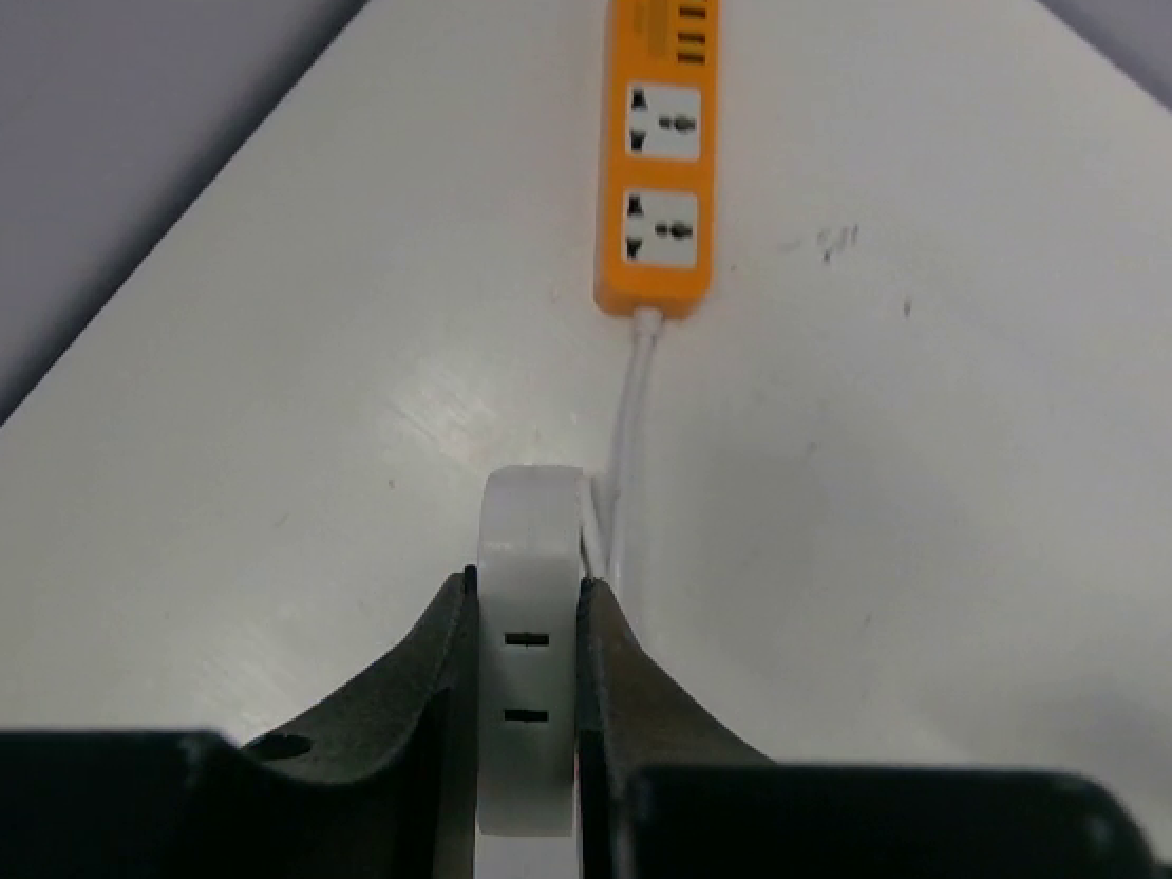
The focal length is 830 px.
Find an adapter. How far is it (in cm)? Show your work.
Position in the image: (655, 197)
Opposite edges: (602, 147), (714, 152)
Size in pixels = √((714 − 602)² + (152 − 147)²) = 112 px
True size ≈ 5.1 cm
Distance = focal length × true size ÷ size in pixels = 830 × 5.1 ÷ 112 = 37.8 cm
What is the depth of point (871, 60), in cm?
41.3
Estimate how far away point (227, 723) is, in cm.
36.7
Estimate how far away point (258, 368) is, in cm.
37.7
